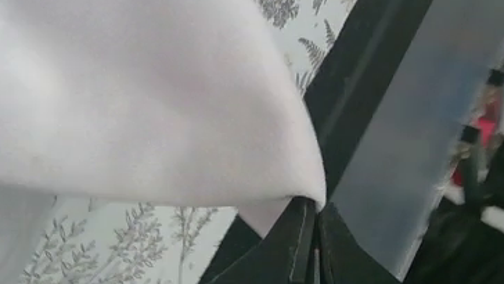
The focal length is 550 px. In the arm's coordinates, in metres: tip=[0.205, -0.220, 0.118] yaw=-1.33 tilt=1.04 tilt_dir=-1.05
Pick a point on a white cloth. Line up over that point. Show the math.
White cloth: pixel (81, 46)
Going straight down, the gripper lands at: (77, 107)
Gap right in the picture ≈ -0.006 m
Gap up in the picture ≈ 0.032 m
Picture right, in the arm's axes = (cos(yaw), sin(yaw)) = (cos(-1.33), sin(-1.33)) = (0.238, -0.971)
Picture up, in the arm's axes = (-sin(yaw), cos(yaw)) = (0.971, 0.238)
Move = gap right × picture right + gap up × picture up = -0.006 × (0.238, -0.971) + 0.032 × (0.971, 0.238) = (0.030, 0.013) m
Goal = tip + move = (0.205, -0.220) + (0.030, 0.013) = (0.235, -0.207) m
Distance to move = √(0.030² + 0.013²) = 0.033 m
Already lined up (within 0.02 m)? 0.033 ≥ 0.02, so no
